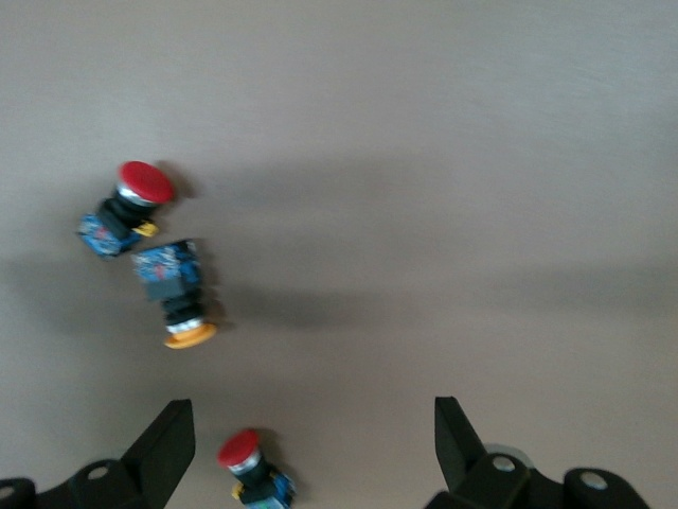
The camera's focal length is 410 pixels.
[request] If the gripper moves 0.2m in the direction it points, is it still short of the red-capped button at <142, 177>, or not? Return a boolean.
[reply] False
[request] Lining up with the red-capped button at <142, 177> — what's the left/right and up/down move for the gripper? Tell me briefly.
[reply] Roughly 0.130m to the left and 0.100m up.
